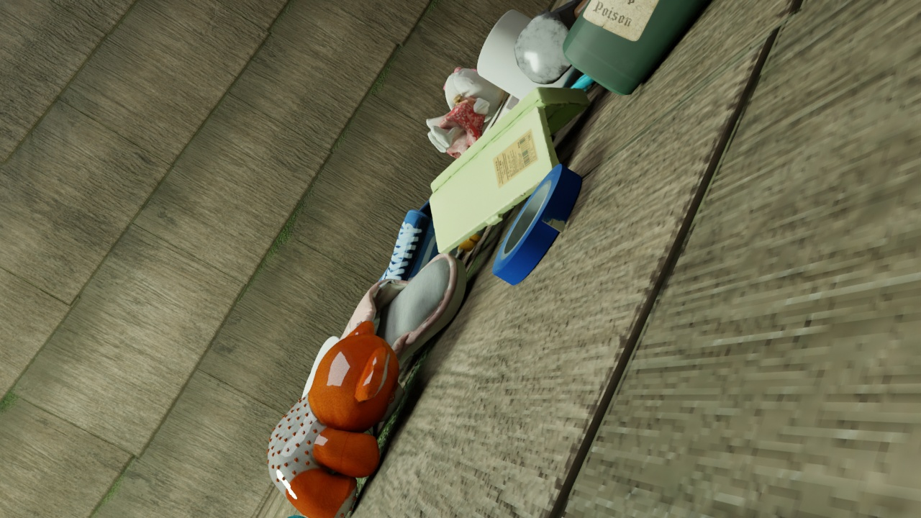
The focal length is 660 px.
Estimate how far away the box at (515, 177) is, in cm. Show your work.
Endpoints: (435, 230), (584, 92)
Real span ≈ 19.7 cm
Span in the image = √((584 − 435)² + (230 − 92)²) = 203 px
Distance = focal length × real span / span in the image = 660 × 19.7 / 203 = 64.0 cm
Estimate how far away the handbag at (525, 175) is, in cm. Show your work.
Endpoints: (548, 136), (501, 215)
Real span ≈ 10.3 cm
Span in the image = √((548 − 501)² + (215 − 136)²) = 92 px
Distance = focal length × real span / span in the image = 660 × 10.3 / 92 = 73.9 cm
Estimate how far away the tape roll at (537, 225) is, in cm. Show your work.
Endpoints: (572, 170), (505, 281)
Real span ≈ 9.6 cm
Span in the image = √((572 − 505)² + (281 − 170)²) = 130 px
Distance = focal length × real span / span in the image = 660 × 9.6 / 130 = 48.7 cm
